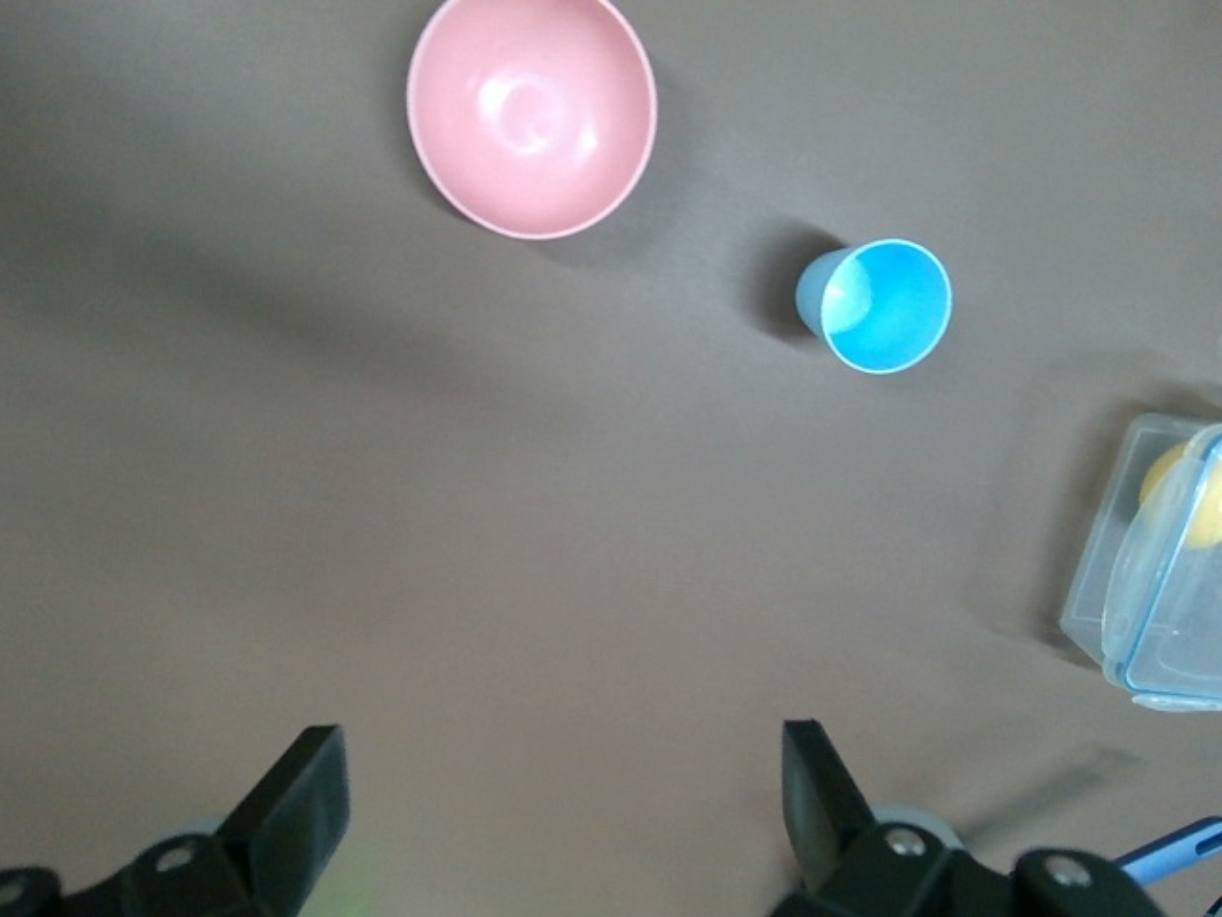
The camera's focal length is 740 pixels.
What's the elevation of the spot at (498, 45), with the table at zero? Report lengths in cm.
Around 2.8 cm
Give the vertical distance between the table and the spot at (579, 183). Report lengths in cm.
Around 2.5 cm
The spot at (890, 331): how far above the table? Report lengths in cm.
Around 4.1 cm
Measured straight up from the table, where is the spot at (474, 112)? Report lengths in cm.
Around 2.0 cm
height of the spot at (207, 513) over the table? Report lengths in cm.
Around 0.0 cm
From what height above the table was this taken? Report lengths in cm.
Around 49.2 cm
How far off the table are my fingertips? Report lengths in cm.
Around 35.6 cm
